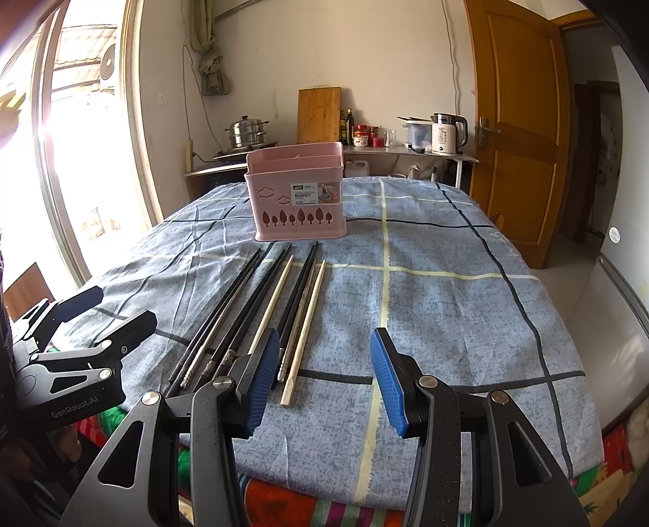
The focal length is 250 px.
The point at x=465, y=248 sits 324 millimeters from the camera.
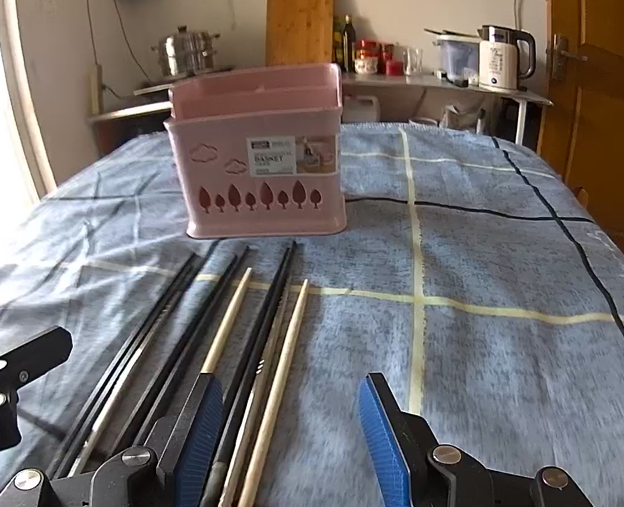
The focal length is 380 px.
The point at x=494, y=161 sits 488 millimeters from the camera.
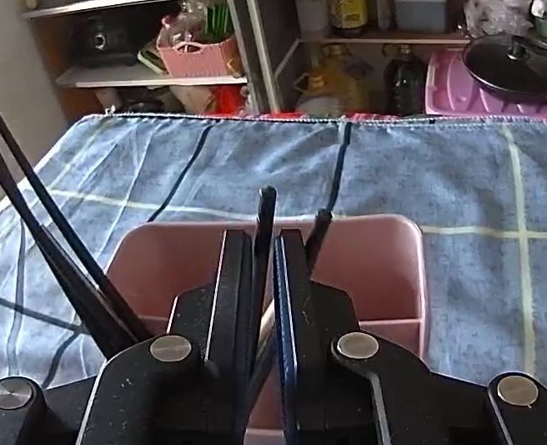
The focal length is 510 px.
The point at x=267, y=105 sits 1385 millimeters from the camera.
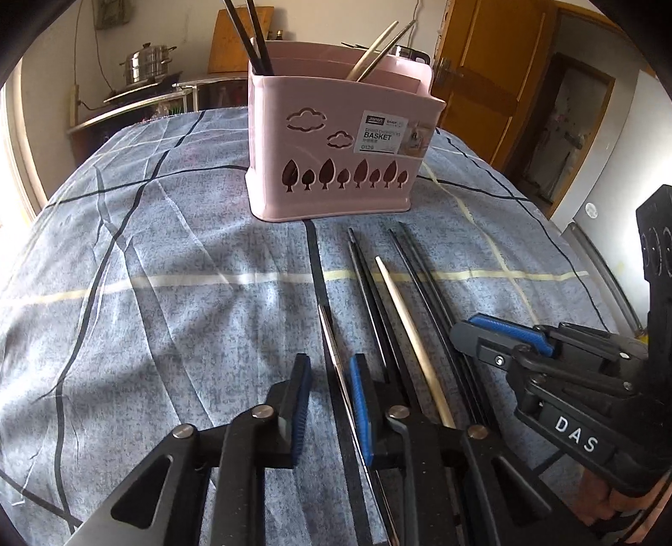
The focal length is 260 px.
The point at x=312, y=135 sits 158 millimeters from the camera.
